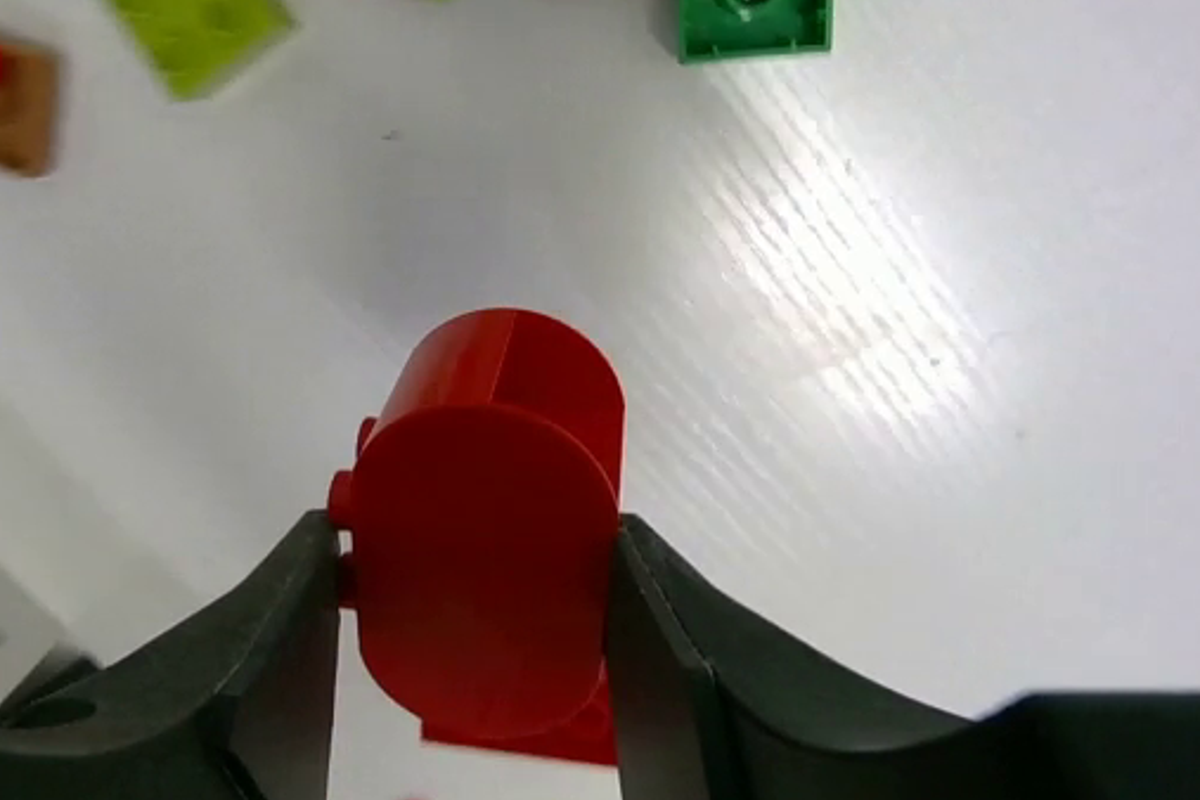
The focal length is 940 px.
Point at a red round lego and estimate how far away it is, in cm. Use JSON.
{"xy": [479, 498], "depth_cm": 13.2}
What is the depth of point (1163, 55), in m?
0.206
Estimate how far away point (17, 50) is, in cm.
23.0
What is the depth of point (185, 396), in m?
0.270
